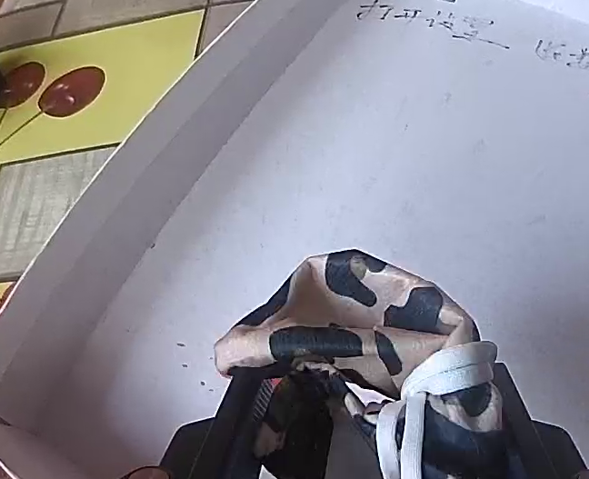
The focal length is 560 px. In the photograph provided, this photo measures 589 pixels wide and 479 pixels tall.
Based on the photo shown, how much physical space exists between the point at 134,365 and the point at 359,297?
109mm

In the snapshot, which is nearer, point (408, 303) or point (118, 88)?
point (408, 303)

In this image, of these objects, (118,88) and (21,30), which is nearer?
(118,88)

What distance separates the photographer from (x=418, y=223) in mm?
200

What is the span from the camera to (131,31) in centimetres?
30.4

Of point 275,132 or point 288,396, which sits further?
point 275,132

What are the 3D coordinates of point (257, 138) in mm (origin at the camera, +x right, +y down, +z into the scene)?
(-16, -42, 230)

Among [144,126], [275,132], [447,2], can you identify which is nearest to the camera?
[144,126]

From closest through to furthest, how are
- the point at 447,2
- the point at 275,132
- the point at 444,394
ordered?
the point at 444,394 < the point at 275,132 < the point at 447,2

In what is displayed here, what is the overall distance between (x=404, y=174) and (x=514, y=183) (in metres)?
0.043

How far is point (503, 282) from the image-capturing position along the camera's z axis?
0.183 m

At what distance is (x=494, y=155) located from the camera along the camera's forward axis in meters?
0.210

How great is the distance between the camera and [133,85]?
0.278 m

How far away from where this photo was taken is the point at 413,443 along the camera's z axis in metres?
0.081

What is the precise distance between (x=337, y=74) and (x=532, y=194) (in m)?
0.101

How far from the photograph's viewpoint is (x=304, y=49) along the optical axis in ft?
0.835

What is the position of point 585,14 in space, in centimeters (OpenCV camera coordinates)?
(14.5, -11.6, 24.1)

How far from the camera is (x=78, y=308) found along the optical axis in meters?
0.186

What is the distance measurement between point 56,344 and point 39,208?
8.8cm

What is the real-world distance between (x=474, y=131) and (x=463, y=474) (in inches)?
6.57

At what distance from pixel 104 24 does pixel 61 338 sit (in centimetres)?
21.2

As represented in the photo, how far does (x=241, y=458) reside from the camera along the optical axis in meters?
0.088

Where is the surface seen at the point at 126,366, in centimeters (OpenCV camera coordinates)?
(-5.9, 4.4, 18.7)
